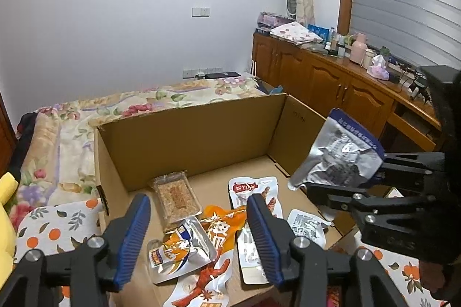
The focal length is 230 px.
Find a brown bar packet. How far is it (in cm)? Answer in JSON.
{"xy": [175, 199], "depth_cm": 30.2}
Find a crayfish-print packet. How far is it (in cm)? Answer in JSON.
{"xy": [205, 292], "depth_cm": 19.5}
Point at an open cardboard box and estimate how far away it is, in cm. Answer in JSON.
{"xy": [194, 132], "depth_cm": 32.5}
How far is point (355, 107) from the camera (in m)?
1.214
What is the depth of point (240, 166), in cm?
38.9
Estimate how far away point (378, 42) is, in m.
1.226
